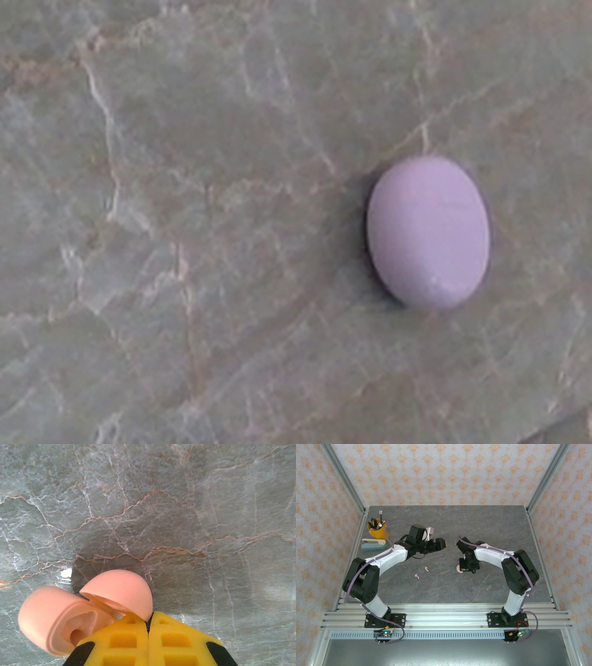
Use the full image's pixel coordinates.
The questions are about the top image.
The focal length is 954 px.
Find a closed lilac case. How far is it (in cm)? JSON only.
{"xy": [428, 230], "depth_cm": 29.2}
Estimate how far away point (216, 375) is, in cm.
25.7
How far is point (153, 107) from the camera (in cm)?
24.9
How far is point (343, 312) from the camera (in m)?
0.294
